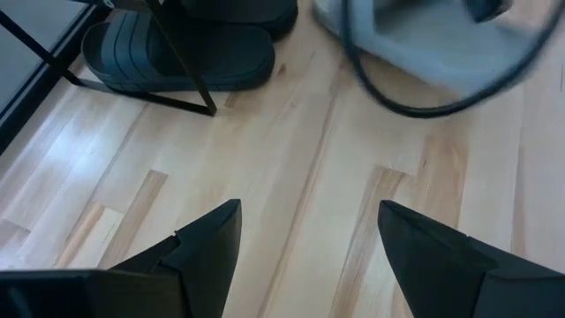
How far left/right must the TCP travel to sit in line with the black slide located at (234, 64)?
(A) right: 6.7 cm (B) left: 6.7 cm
(B)
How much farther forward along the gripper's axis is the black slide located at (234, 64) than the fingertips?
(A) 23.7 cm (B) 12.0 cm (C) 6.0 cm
(A)
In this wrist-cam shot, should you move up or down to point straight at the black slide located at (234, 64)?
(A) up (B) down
(A)
